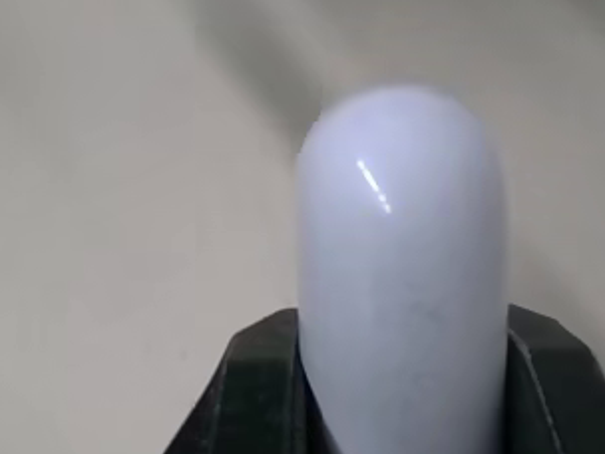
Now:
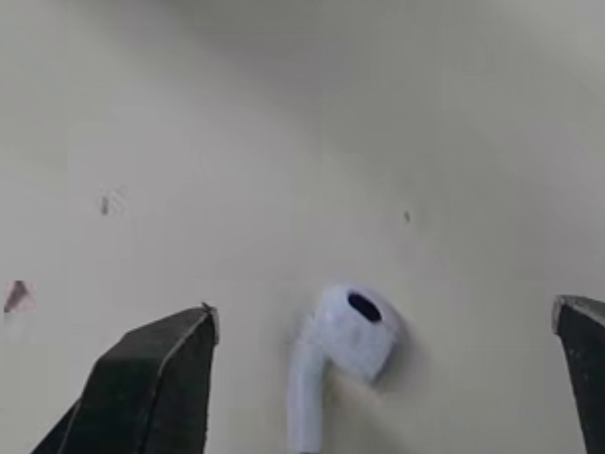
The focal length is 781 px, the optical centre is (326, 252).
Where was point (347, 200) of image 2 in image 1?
out of view
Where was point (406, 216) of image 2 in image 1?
out of view
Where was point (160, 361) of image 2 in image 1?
on the gripper
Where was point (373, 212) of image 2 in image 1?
out of view
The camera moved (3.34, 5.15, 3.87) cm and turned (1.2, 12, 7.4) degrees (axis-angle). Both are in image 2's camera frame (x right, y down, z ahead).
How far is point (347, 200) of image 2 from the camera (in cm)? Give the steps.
Same point in image 1: out of view, so can't triangulate
Depth ~ 15.3 cm
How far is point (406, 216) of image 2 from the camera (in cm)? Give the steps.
Same point in image 1: out of view, so can't triangulate
Depth ~ 15.2 cm
